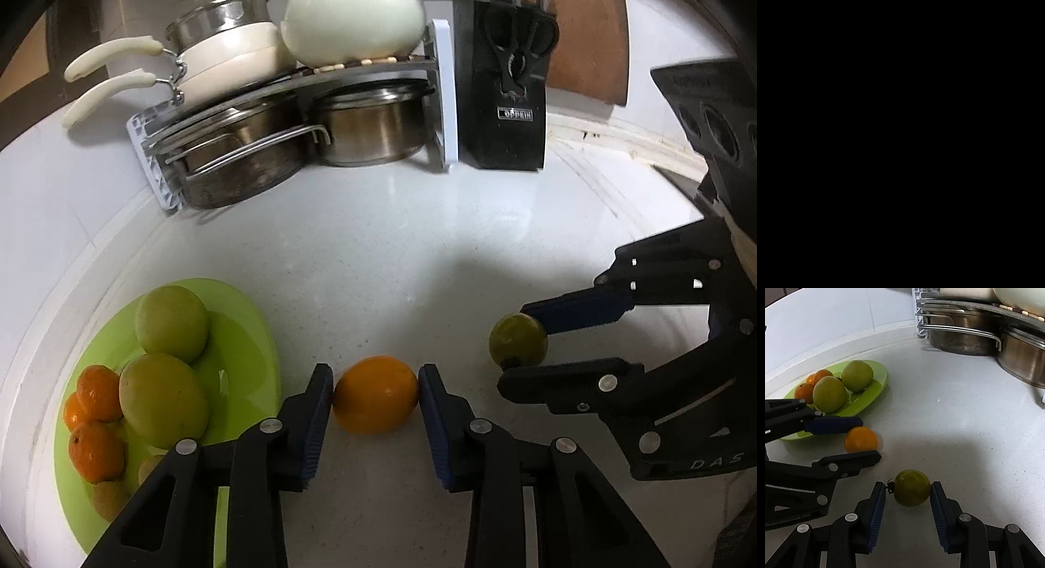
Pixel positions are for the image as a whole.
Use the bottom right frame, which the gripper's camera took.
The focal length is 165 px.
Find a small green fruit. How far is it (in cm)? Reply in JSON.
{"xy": [912, 487], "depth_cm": 11.2}
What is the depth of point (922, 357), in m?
0.32
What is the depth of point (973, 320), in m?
0.25
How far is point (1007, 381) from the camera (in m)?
0.24
